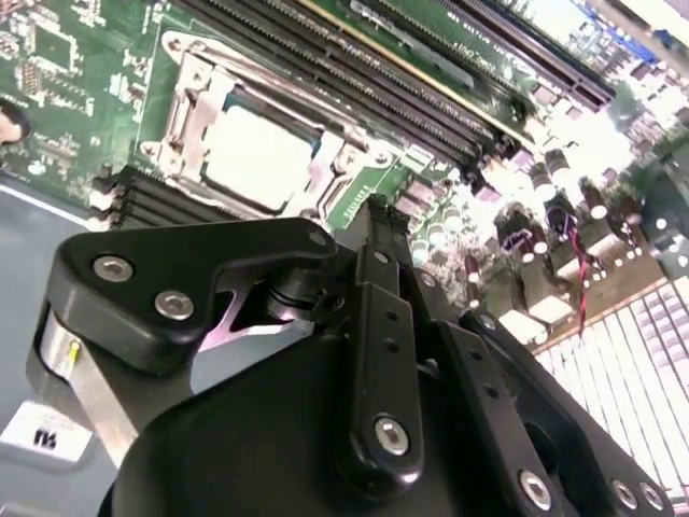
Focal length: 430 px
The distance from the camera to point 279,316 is 10.9 cm.
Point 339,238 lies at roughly 13.1 cm from the camera.
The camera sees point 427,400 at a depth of 8.4 cm.
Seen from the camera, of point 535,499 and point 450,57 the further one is point 450,57.
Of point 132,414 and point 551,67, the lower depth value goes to point 132,414.
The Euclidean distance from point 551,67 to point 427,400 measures 12.2 cm.
